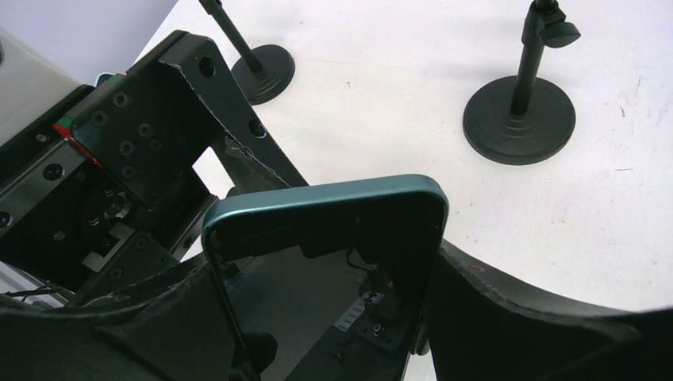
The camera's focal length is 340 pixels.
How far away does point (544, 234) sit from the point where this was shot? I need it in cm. Approx. 32.6cm.
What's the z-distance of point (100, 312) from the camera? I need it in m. Approx. 0.068m.
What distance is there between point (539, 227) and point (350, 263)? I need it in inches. Approx. 11.5in.
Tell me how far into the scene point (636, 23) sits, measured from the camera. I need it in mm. Approx. 389mm.
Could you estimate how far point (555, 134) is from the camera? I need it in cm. Approx. 35.3cm.
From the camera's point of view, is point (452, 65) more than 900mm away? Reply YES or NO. NO.
